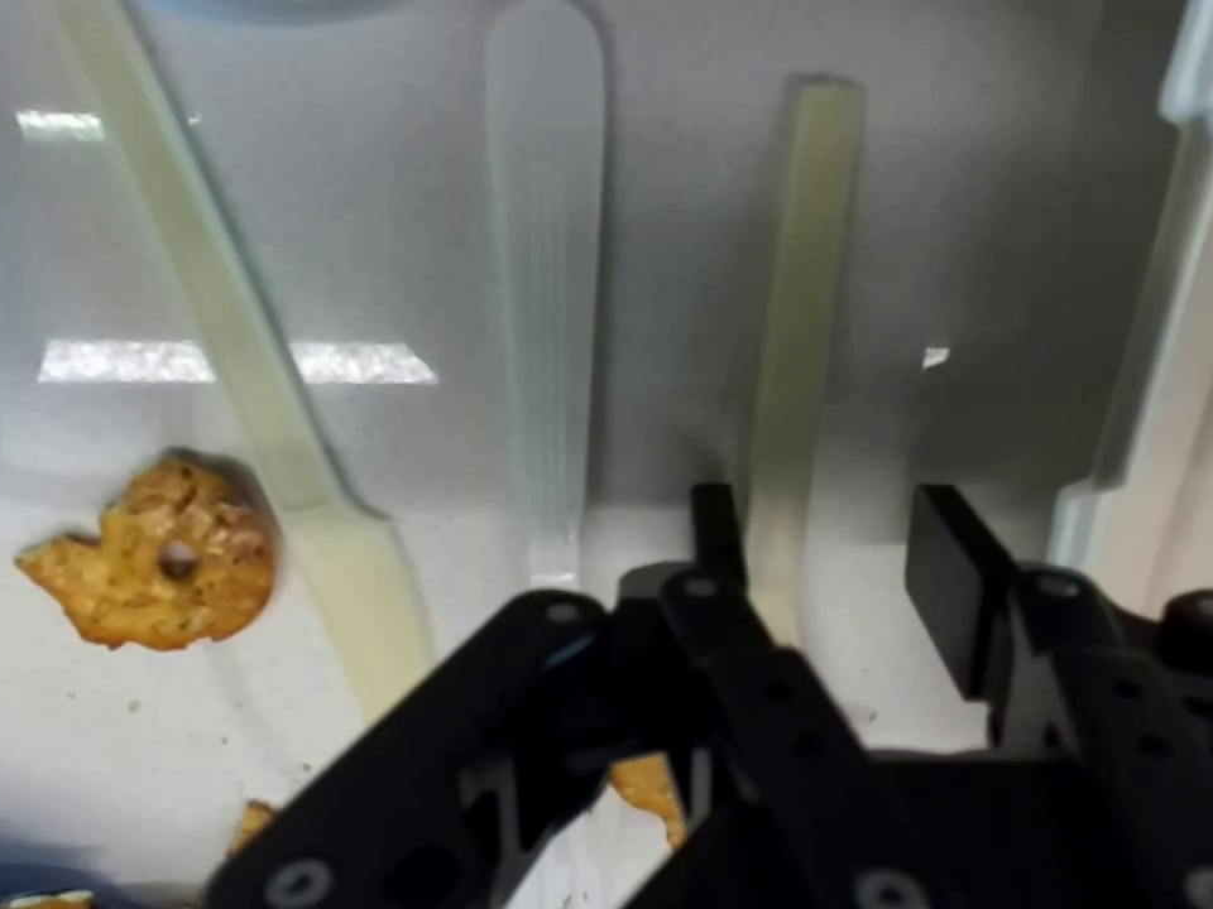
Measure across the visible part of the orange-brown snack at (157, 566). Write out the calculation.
Real size ≈ 2.8 cm
Edge pixels: (114, 502), (204, 636)
Size in pixels = √((204 - 114)² + (636 - 502)²) = 161 px
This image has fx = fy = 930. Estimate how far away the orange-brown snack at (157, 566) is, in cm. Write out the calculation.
Depth = focal length × real size / size in pixels = 930 × 2.8 / 161 = 16.2 cm
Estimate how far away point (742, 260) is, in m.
0.151
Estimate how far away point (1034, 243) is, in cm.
15.6
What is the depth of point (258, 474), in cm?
15.6
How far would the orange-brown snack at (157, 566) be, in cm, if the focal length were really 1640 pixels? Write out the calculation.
Depth = focal length × real size / size in pixels = 1640 × 2.8 / 161 = 28.5 cm
